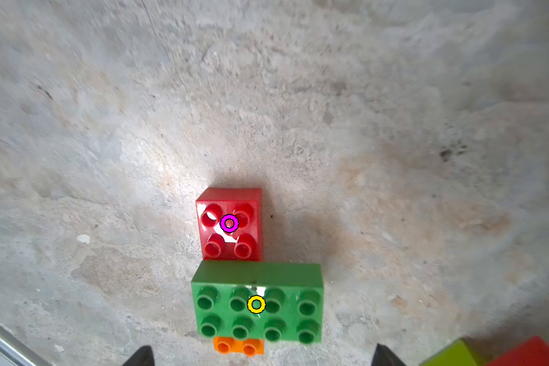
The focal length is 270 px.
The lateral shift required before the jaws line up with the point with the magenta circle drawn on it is 1.7 centimetres to the left.
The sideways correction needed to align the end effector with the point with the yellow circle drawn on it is 0.3 centimetres to the left.
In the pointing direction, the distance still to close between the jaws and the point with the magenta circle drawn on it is 5.6 centimetres.
